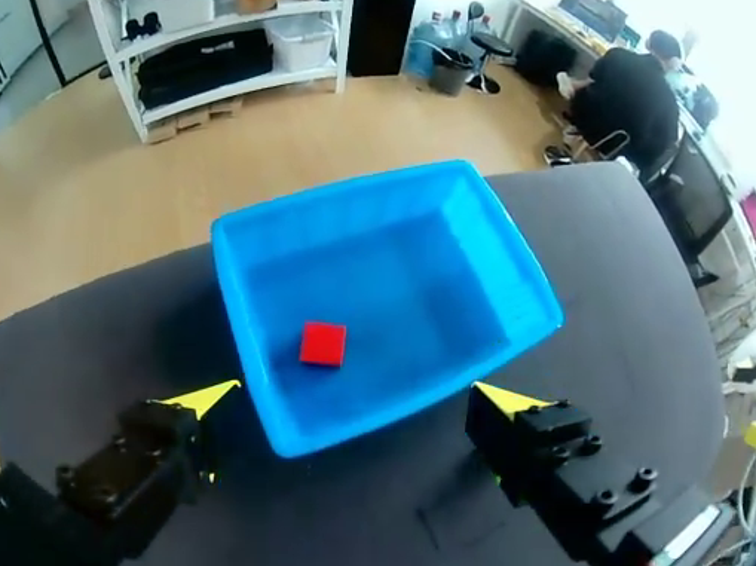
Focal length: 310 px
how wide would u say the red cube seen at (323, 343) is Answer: The physical width of the red cube seen at (323, 343) comes out to 1.2in.
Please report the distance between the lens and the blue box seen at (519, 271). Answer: The camera sees the blue box seen at (519, 271) at a depth of 9.2in.
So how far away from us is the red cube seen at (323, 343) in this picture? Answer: From the lens, the red cube seen at (323, 343) is about 8.5in away.
